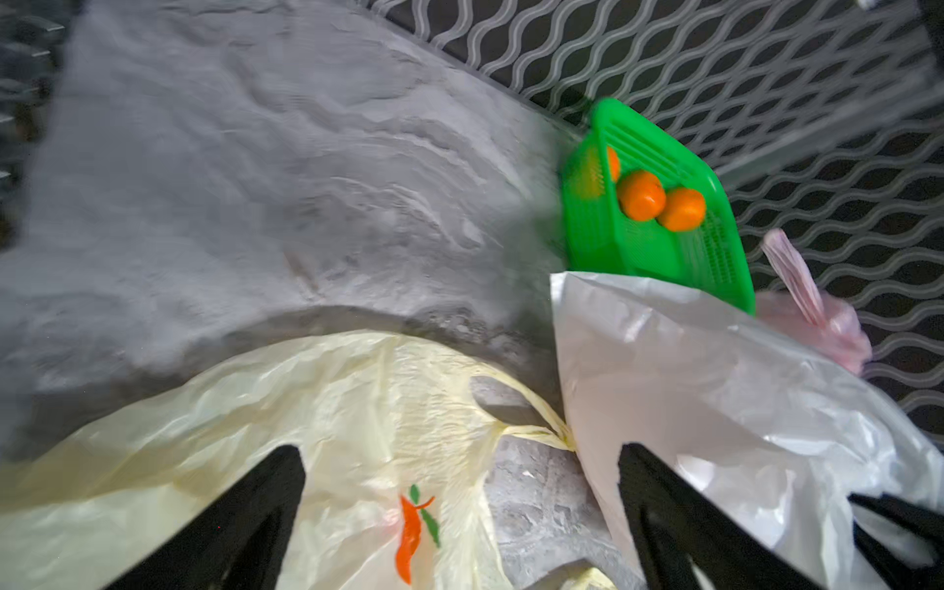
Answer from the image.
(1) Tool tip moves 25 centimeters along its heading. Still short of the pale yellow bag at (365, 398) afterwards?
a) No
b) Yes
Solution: a)
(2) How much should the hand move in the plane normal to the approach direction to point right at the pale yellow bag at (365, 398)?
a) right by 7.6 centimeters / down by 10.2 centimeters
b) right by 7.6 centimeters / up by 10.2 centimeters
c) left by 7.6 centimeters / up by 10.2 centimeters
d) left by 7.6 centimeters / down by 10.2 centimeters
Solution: d)
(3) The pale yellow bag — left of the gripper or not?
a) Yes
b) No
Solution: a)
